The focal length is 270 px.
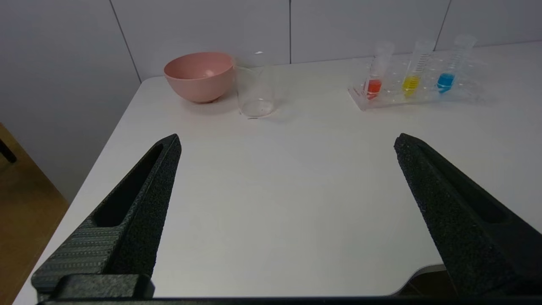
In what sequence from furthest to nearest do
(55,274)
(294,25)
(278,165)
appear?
(294,25)
(278,165)
(55,274)

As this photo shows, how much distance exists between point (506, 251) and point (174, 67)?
2.012 ft

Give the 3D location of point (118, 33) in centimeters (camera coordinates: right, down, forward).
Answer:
(-35.5, -27.7, 64.1)

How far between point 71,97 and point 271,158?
2.097ft

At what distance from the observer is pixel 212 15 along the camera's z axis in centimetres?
63.4

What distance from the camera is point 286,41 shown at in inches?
27.12

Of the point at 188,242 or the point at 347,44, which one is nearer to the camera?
the point at 188,242

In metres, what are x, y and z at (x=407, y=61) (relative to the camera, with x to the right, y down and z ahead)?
(0.337, -0.215, 0.658)

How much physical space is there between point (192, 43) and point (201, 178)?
1.336 feet

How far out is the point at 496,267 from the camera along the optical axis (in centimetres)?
6.6

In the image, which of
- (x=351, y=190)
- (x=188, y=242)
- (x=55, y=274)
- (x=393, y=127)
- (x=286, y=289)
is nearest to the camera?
(x=55, y=274)

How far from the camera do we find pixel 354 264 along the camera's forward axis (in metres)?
0.307

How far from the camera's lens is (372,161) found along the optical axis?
16.75 inches

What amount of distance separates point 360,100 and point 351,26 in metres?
0.258

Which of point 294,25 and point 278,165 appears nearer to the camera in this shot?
point 278,165

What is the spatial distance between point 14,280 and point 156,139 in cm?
112.7

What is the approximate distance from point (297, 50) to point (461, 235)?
68.8cm

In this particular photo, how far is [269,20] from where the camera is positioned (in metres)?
0.651

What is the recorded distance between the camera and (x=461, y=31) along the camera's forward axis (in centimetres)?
70.1

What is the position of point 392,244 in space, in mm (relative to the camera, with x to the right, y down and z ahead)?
(147, 111, 322)

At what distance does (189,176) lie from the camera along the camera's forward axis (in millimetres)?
426

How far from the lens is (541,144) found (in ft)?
1.400
